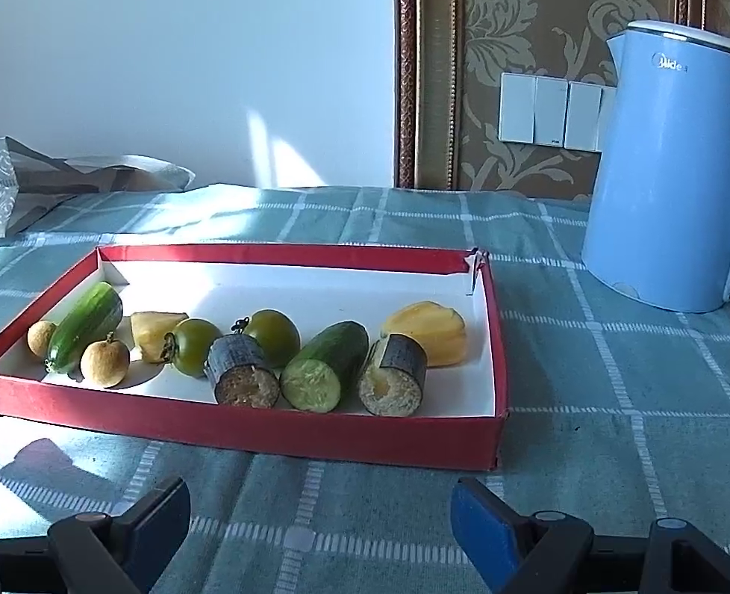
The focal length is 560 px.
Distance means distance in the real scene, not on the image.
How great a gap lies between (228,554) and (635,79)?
1.447ft

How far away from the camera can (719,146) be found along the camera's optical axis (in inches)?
14.30

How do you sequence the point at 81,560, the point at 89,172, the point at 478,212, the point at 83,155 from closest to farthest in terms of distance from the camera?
the point at 81,560
the point at 478,212
the point at 89,172
the point at 83,155

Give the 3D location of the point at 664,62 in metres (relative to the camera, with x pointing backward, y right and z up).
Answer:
(-0.359, 0.232, 0.185)

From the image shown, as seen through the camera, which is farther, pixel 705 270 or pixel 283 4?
pixel 283 4

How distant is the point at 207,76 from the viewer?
746 mm

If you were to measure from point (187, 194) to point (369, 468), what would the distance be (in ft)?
1.55

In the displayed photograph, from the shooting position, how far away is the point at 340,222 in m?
0.56

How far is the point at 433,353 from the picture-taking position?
1.076ft

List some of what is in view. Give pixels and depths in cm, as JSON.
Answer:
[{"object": "whole cucumber", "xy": [85, 320], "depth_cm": 33.0}, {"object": "red box lid", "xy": [245, 427], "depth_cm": 26.1}, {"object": "blue electric kettle", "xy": [684, 170], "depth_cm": 38.4}]

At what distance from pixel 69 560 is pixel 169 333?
252 mm

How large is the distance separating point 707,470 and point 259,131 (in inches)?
28.15

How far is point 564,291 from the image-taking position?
439 millimetres

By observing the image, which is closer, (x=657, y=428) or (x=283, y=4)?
(x=657, y=428)

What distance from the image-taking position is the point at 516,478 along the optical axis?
0.26 meters

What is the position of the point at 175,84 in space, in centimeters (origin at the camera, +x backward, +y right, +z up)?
(-75.3, -27.2, 32.1)

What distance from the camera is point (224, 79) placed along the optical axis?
0.75 meters

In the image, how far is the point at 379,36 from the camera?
2.272 ft
